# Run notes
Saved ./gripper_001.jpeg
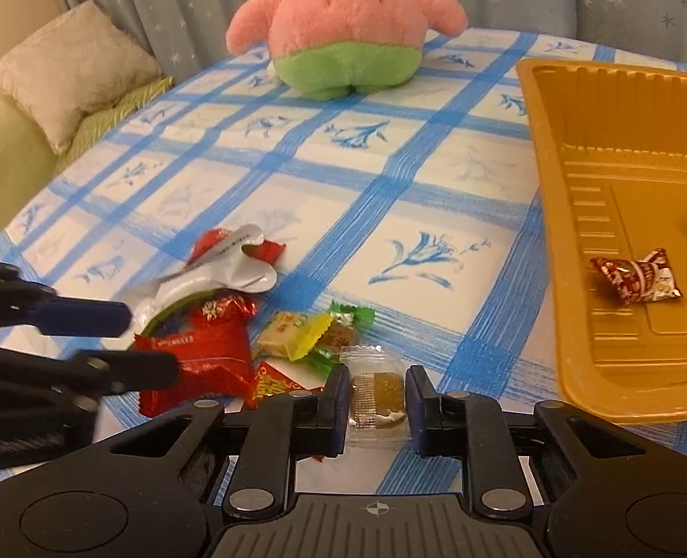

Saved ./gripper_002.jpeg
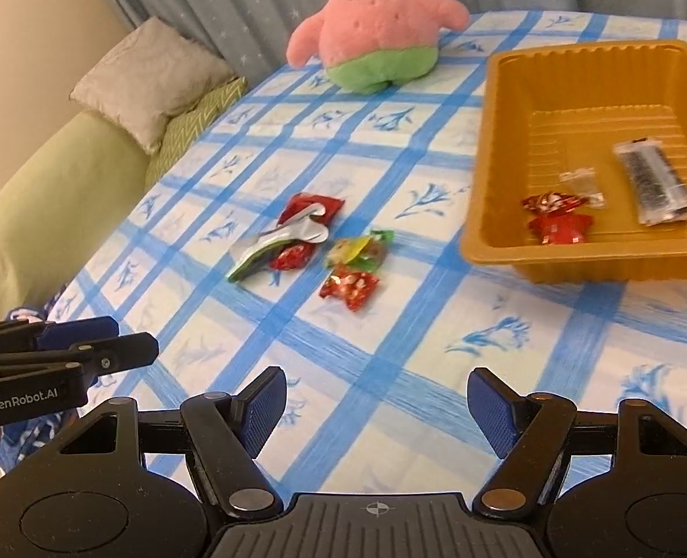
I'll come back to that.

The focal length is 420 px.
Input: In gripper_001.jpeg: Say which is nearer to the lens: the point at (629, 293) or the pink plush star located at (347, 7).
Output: the point at (629, 293)
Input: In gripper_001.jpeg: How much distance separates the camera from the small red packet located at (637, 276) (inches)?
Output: 7.2 inches
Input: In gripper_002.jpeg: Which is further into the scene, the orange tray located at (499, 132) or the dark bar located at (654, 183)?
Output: the orange tray
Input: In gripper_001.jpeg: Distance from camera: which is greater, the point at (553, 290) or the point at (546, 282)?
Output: the point at (546, 282)
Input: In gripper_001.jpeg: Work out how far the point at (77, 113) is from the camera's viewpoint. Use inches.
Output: 37.6 inches
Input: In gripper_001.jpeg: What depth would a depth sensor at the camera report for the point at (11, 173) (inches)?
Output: 37.6 inches
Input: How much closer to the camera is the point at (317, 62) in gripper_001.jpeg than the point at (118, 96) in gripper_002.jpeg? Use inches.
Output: 31.4 inches
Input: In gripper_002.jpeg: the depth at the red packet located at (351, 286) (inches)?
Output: 13.4 inches
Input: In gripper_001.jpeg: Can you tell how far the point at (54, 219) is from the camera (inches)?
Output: 16.3 inches
